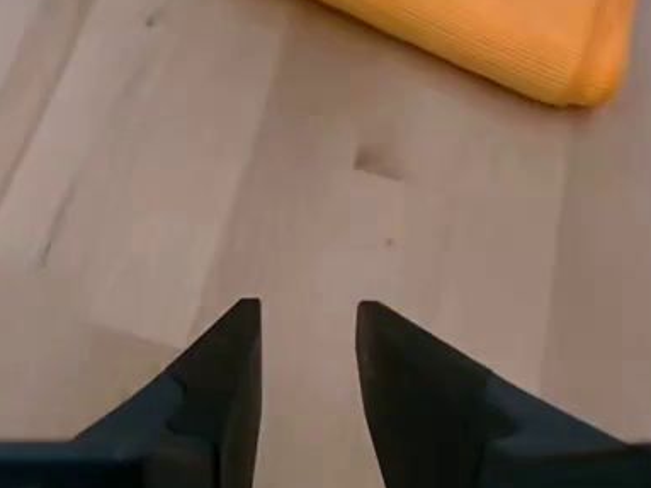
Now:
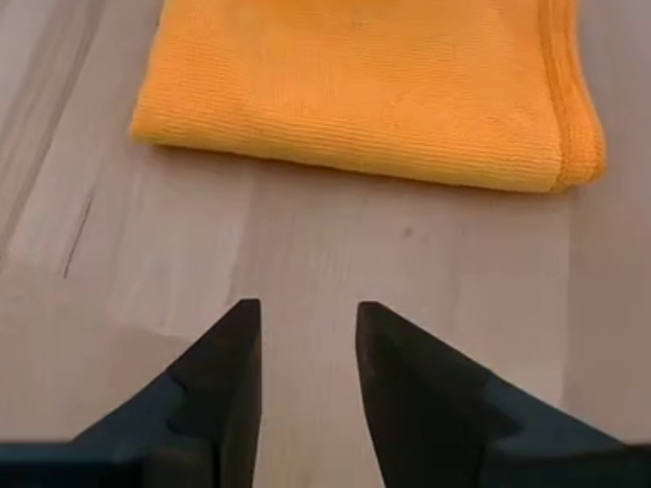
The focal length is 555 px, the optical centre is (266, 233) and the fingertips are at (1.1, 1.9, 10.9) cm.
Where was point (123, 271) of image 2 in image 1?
[100, 263]
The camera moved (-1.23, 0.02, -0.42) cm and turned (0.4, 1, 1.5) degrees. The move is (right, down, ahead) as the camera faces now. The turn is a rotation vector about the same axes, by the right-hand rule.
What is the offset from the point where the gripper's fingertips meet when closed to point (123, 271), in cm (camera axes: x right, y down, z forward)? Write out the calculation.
Match in image 1: (100, 263)
Lens distortion: small
Without the rotation = (100, 263) rotated by (-0.4, -1, -1.5) degrees = (90, 272)
Disparity in x = 90 - 123 = -33 px
Pixels from centre = 90 - 266 = -176 px
Depth = (focal length * move right - pixels from centre * move ahead) / disparity = (555 * (-1.23) - (-176) * (-0.42)) / (-33) = (-682.65 - 73.92) / (-33) = -756.57 / (-33) = 22.9 cm
Right of the camera = (x - centre x) * depth / focal length = (123 - 266) * 22.9 / 555 = -5.9 cm
Down from the camera = (y - centre y) * depth / focal length = (271 - 233) * 22.9 / 555 = 1.6 cm
From the fingertips = (right, down, depth) - fingertips = (-5.9, 1.6, 22.9) - (1.1, 1.9, 10.9) = (-7.0, -0.3, 12.0) cm
Between the fingers? no
